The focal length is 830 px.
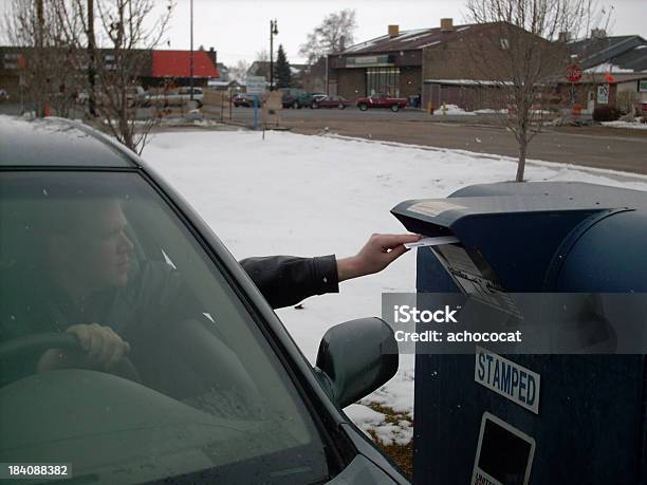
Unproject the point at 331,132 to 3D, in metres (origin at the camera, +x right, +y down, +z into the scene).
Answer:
(0.28, -3.87, 29.34)

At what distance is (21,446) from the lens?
156 centimetres

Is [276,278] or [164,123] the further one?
[164,123]

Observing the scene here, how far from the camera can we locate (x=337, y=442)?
170 centimetres

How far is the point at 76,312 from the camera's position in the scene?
6.13ft

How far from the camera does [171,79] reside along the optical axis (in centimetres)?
1380

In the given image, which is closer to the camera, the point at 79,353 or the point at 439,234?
the point at 79,353

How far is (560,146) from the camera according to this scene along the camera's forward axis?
2239 centimetres

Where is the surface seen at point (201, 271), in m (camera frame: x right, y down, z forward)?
(-0.30, 0.07, 2.02)

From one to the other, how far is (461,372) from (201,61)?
3030 inches

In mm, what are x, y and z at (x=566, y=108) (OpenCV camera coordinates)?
(5242, -2901, 18031)

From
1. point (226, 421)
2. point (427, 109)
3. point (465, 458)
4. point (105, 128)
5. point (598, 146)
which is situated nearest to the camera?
point (226, 421)

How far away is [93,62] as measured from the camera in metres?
11.3

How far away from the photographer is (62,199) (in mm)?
1963

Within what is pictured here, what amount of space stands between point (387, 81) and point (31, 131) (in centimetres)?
6593

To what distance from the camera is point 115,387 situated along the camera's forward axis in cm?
174

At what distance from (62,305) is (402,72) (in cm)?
6508

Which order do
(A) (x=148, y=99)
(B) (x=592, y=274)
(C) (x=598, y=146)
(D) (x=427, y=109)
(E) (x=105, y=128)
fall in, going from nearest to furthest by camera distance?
1. (B) (x=592, y=274)
2. (E) (x=105, y=128)
3. (A) (x=148, y=99)
4. (C) (x=598, y=146)
5. (D) (x=427, y=109)

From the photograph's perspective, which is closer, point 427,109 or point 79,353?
point 79,353

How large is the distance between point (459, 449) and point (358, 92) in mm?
68730

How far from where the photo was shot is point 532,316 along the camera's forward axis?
2377 millimetres

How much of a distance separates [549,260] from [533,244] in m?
0.06

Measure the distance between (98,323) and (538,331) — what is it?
4.03ft
